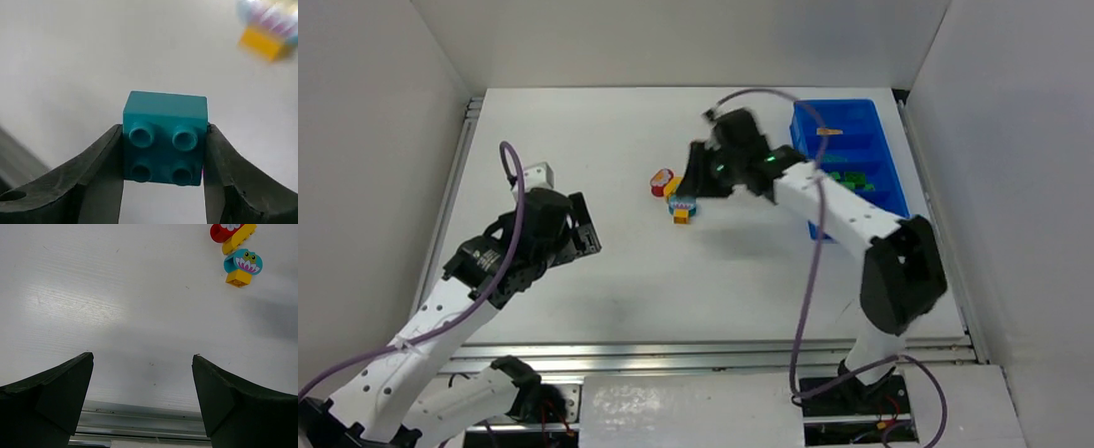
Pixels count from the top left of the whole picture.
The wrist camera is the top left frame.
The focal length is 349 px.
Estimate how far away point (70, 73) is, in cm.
41.8
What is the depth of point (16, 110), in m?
0.49
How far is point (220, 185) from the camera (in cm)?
8.6
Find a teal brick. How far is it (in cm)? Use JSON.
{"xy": [164, 138], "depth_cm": 13.2}
